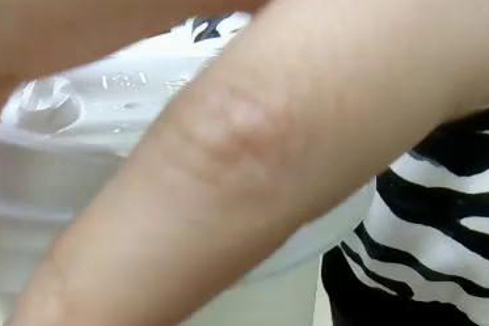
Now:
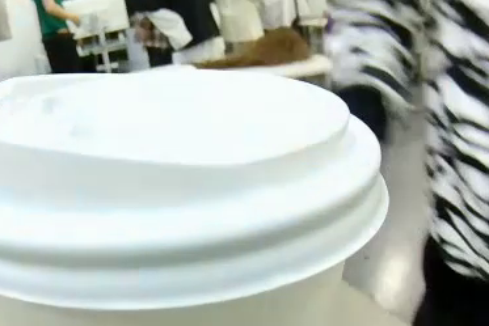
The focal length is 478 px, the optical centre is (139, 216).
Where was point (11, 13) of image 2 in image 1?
hidden
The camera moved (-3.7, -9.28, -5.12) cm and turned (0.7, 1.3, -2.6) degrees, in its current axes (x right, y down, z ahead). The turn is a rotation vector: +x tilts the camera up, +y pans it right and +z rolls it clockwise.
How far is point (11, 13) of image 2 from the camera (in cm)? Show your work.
In image 1: hidden, so can't triangulate
Estimated depth ≈ 557.0 cm
